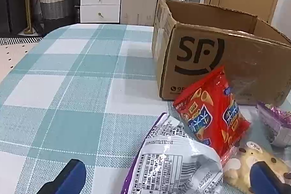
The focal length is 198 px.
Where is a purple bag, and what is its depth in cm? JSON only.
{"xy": [282, 123], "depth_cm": 20.0}
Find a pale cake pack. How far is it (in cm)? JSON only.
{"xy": [244, 171], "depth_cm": 18.0}
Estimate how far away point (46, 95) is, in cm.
25.2
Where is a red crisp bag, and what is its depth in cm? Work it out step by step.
Location: (212, 114)
Edge pixels: (192, 132), (235, 102)
Apparent size = √((235 - 192)² + (132 - 102)²) = 52 px
Physical size ≈ 6.2 cm
Depth = focal length · physical size / apparent size = 198 · 6.2 / 52 = 23.6 cm
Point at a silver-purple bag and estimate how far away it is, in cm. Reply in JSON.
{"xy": [173, 169], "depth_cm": 14.6}
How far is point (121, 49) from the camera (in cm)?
39.7
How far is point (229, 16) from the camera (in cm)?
37.0
